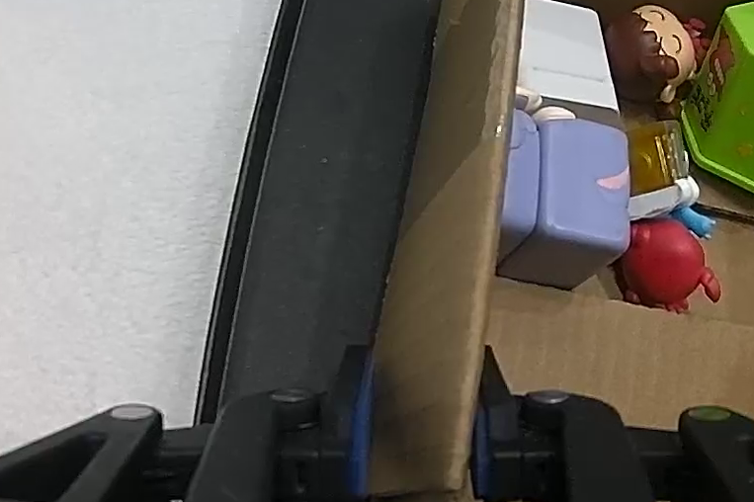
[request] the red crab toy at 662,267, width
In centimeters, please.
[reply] Around 2.8 cm.
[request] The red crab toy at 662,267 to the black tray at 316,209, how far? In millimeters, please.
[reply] Around 107 mm.
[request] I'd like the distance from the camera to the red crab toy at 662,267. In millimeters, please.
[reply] Around 214 mm.
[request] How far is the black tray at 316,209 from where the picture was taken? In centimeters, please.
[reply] Around 22.2 cm.
